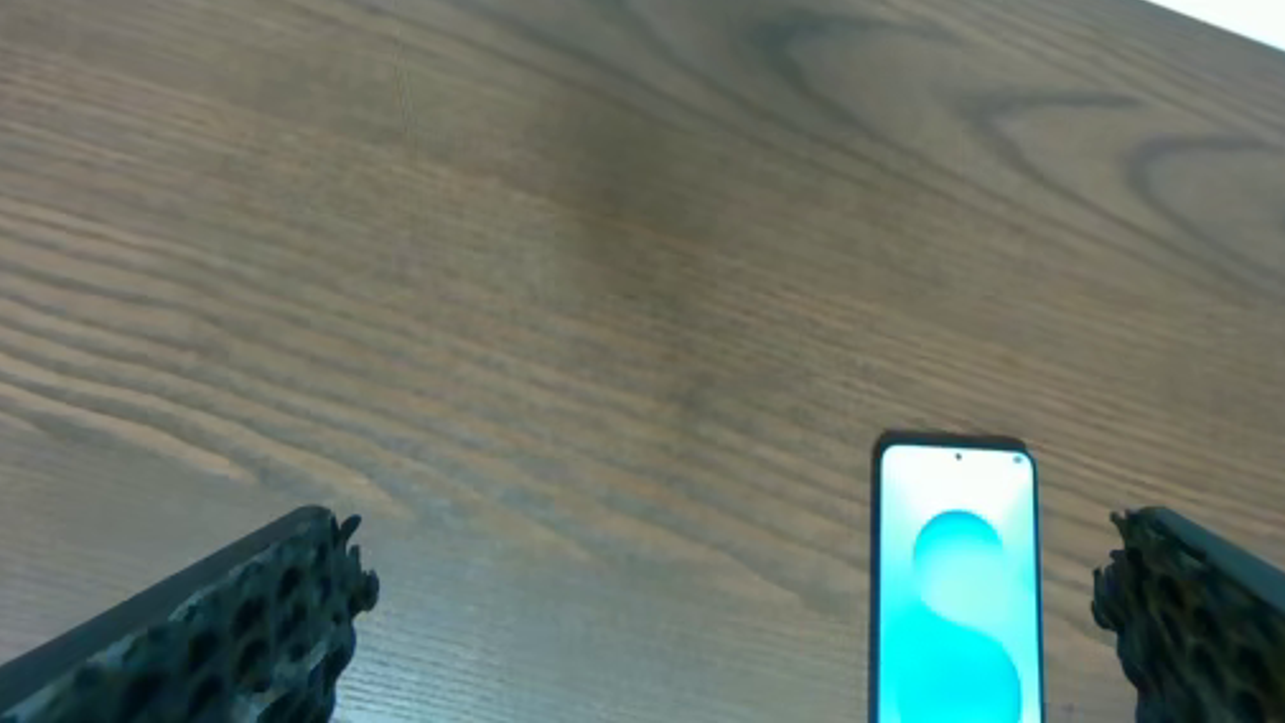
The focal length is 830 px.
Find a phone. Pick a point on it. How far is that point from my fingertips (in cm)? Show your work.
Where the fingertips would meet: pixel (713, 558), depth ≈ 9.5 cm
Phone: pixel (958, 650), depth ≈ 34.6 cm
Ahead = object depth − fingertip depth = 34.6 − 9.5 = 25.1 cm
Right of the fingertips ≈ 10.0 cm
Down from the fingertips ≈ 12.8 cm
Total distance = √(ahead² + right² + down²) = √(25.1² + 10.0² + 12.8²) = 29.9 cm
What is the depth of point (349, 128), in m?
0.352
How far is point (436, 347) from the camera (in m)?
0.338
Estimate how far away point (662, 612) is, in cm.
33.0
